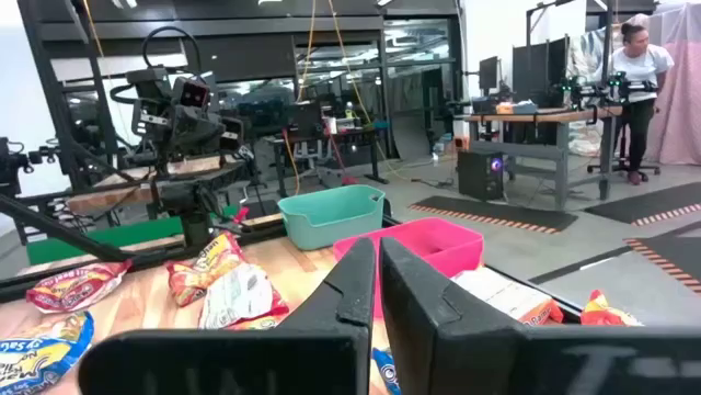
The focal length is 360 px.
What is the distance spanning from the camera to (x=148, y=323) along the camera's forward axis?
460 millimetres

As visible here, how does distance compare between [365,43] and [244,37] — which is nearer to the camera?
[244,37]

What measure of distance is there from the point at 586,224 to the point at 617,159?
5.907 ft

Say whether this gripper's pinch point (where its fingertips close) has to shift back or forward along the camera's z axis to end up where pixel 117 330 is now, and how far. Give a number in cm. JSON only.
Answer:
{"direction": "forward", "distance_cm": 33.8}

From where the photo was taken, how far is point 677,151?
4.446m

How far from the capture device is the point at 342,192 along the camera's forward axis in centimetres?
83.1

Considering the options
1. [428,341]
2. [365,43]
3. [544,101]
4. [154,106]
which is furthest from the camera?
[365,43]

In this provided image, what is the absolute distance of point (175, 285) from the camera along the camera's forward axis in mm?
524

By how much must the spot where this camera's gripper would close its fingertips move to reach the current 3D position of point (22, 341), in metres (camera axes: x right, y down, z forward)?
(-0.370, 0.141, 0.281)

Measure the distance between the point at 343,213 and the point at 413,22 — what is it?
17.889ft

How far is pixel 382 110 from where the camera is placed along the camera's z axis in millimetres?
5521

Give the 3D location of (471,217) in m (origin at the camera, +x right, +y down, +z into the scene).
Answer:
(1.180, 0.196, 3.416)

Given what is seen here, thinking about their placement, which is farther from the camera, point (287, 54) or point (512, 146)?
point (287, 54)

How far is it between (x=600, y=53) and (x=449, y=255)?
464.2 centimetres

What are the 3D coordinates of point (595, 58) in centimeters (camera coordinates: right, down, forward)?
(275.2, -154.3, 393.0)

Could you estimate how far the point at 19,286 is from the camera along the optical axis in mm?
604

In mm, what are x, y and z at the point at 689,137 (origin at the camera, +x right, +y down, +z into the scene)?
(4199, -732, 4345)

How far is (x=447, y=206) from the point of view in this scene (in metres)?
3.803

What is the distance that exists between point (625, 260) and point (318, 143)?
12.729ft

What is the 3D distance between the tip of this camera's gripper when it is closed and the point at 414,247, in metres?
0.491

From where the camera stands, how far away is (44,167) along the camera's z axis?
8.133ft

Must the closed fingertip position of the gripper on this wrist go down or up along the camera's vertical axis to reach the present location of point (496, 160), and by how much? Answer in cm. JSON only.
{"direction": "up", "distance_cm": 43.9}

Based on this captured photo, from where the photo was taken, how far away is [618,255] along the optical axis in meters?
2.421

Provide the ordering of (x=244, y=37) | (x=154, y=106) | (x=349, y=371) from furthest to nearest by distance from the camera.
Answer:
(x=244, y=37) → (x=154, y=106) → (x=349, y=371)

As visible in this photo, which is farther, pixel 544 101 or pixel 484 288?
pixel 544 101

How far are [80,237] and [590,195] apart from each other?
4338 mm

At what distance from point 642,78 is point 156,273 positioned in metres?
4.688
